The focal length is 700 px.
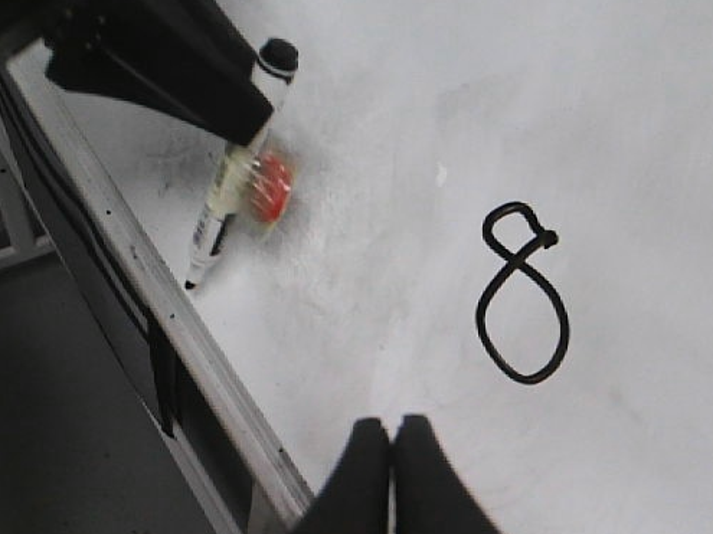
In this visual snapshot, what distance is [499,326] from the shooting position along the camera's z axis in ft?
0.92

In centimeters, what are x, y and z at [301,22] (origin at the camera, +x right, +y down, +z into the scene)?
(-2.7, -12.0, 35.1)

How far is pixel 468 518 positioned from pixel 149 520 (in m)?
1.14

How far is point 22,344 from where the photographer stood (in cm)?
125.3

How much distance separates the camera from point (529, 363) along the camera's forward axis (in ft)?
0.89

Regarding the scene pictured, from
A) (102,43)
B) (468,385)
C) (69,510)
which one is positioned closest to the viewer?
(102,43)

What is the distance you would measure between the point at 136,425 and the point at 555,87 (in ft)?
3.38

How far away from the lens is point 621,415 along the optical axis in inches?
9.90

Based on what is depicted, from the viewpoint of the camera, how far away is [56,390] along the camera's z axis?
121.4 centimetres

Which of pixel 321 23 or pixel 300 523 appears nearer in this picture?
pixel 300 523

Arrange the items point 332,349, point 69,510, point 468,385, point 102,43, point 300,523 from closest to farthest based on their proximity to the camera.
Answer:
point 300,523
point 102,43
point 468,385
point 332,349
point 69,510

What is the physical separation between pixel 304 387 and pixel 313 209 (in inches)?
3.28

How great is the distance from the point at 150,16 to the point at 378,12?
121 mm

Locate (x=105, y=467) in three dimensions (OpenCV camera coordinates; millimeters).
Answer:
(-399, 320, 1155)

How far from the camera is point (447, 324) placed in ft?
0.96

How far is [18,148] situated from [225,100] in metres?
0.57

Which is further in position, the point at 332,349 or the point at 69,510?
the point at 69,510

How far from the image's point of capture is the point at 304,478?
0.32 metres

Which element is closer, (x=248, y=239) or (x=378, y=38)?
(x=378, y=38)

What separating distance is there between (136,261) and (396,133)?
161 millimetres

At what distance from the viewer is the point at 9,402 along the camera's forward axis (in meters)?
1.23

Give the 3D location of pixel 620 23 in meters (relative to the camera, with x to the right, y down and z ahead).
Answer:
(0.101, -0.093, 0.269)

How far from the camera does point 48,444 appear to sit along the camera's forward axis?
47.01 inches
